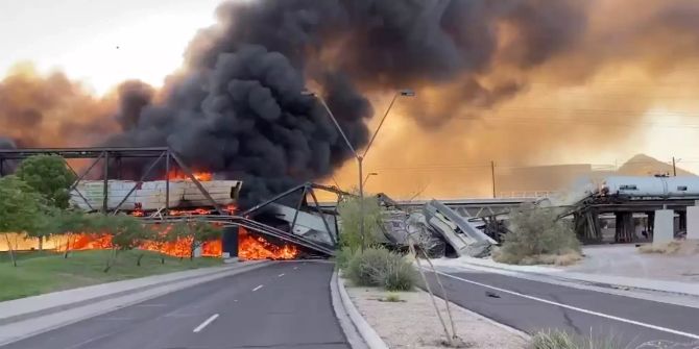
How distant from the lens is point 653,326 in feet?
40.5

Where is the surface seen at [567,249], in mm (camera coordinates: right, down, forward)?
(13744, 4746, 41844)

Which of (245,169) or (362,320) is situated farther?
(245,169)

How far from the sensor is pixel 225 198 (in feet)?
245

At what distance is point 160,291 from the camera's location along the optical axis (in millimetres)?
23891

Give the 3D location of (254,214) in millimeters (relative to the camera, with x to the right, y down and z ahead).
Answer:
(-11207, 4654, 77750)

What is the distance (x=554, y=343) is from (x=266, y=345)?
4.82 m

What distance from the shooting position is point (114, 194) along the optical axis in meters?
74.9

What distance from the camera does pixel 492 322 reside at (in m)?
12.5

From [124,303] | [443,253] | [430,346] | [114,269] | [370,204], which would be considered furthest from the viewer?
[443,253]

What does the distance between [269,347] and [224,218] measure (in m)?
61.8

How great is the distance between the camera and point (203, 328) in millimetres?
12359

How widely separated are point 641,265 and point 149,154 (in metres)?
55.9

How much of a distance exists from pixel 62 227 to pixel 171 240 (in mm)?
9112

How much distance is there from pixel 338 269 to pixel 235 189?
38648mm

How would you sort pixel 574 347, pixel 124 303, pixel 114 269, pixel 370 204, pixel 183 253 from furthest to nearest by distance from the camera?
pixel 183 253
pixel 370 204
pixel 114 269
pixel 124 303
pixel 574 347

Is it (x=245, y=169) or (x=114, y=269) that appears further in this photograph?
(x=245, y=169)

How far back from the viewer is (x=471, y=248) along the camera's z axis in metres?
59.0

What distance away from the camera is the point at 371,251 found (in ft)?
78.1

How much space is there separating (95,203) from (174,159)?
10.0 m

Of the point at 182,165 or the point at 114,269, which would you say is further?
the point at 182,165

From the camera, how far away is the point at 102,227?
122ft

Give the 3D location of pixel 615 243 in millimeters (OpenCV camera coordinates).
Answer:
(26286, 6817, 65562)
